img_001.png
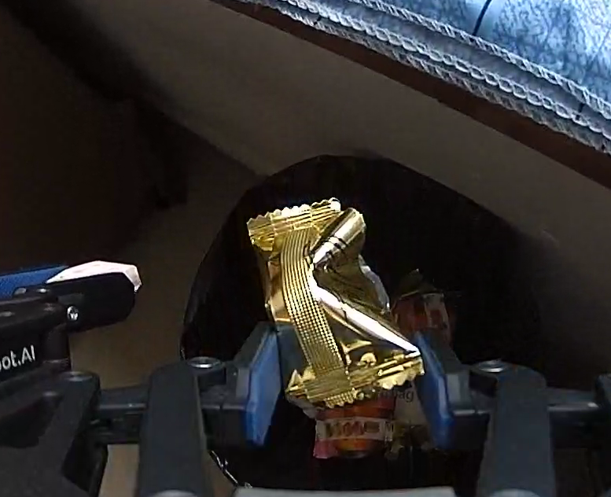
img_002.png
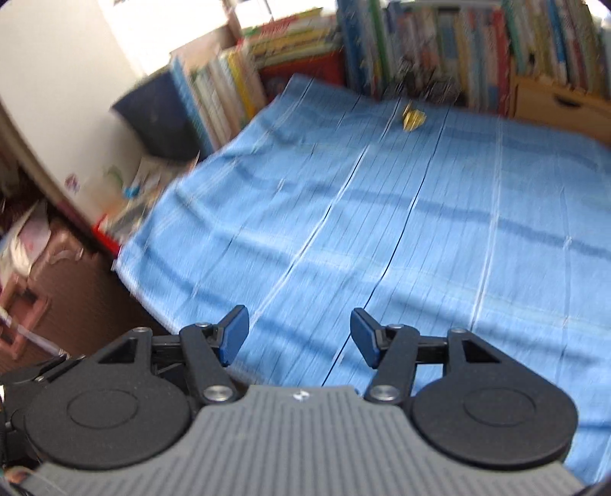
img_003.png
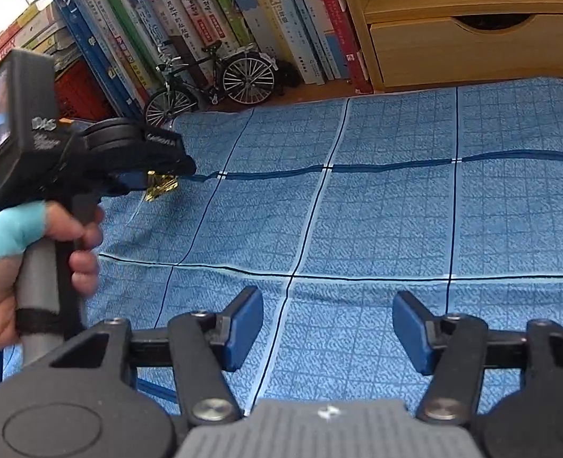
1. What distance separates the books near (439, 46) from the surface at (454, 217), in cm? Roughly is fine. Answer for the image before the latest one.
Around 40 cm.
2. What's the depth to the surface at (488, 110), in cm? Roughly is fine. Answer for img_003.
Around 30 cm.
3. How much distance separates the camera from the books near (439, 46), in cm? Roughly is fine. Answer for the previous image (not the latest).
Around 43 cm.
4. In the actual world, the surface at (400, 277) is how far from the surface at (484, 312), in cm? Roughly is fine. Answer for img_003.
Around 6 cm.
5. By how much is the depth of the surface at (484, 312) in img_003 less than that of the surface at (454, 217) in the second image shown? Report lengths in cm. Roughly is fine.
11 cm.
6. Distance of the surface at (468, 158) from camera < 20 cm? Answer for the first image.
No.
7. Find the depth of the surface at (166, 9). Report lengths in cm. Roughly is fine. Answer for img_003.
Around 40 cm.
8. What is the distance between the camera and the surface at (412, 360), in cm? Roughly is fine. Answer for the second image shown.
Around 7 cm.
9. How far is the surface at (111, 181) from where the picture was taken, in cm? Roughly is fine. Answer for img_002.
Around 54 cm.
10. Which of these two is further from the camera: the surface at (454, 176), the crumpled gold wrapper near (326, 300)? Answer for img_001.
The surface at (454, 176).
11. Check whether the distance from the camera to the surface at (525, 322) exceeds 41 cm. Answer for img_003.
No.
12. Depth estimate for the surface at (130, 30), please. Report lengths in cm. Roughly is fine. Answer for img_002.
Around 46 cm.
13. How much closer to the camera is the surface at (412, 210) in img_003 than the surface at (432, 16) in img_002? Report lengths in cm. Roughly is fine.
10 cm.
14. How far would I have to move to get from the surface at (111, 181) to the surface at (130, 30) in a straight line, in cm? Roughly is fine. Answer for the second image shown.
Around 40 cm.
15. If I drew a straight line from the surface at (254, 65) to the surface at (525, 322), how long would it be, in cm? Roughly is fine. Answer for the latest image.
Around 38 cm.
